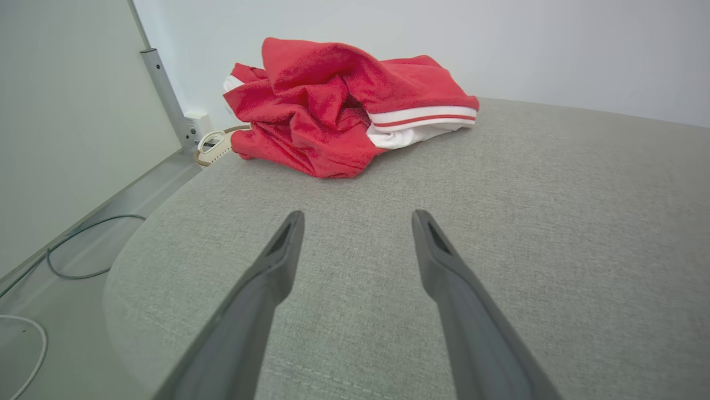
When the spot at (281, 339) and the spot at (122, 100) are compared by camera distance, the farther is the spot at (122, 100).
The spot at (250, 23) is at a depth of 0.65 meters.
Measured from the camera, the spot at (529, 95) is 0.55 meters away.
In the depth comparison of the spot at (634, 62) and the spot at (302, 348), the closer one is the spot at (302, 348).
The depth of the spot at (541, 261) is 0.18 meters.
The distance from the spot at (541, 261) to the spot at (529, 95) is 0.51 meters.
